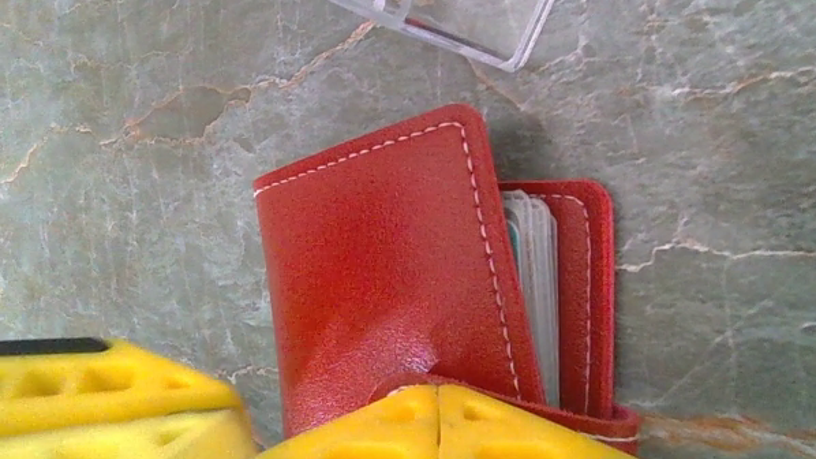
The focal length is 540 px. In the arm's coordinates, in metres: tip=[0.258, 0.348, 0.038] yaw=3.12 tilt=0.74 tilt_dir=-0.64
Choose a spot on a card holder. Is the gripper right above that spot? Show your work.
Card holder: pixel (396, 291)
Going straight down, the gripper lands at: (505, 377)
Gap right in the picture ~ -0.010 m
Gap up in the picture ~ 0.021 m
Picture right, in the arm's axes = (cos(yaw), sin(yaw)) = (cos(3.12), sin(3.12)) = (-1.000, 0.022)
Picture up, in the arm's axes = (-sin(yaw), cos(yaw)) = (-0.022, -1.000)
Move = gap right * picture right + gap up * picture up = -0.010 * (-1.000, 0.022) + 0.021 * (-0.022, -1.000) = (0.010, -0.021) m
Target = tip + move = (0.258, 0.348) + (0.010, -0.021) = (0.268, 0.327) m
Distance to move = sqrt(0.010**2 + (-0.021)**2) = 0.023 m
Lined up (within 0.02 m)? 0.023 >= 0.02, so no
